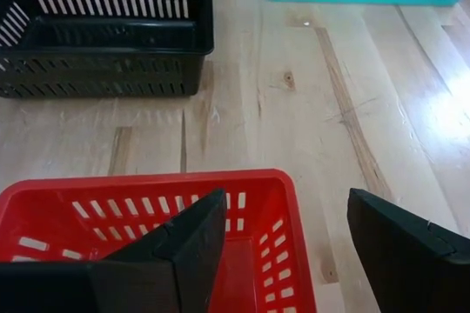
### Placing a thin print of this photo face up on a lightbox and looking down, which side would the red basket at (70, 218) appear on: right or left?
left

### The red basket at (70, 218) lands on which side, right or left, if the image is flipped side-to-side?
right

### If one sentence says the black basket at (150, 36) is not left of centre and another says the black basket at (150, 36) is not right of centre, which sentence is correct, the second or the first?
the second

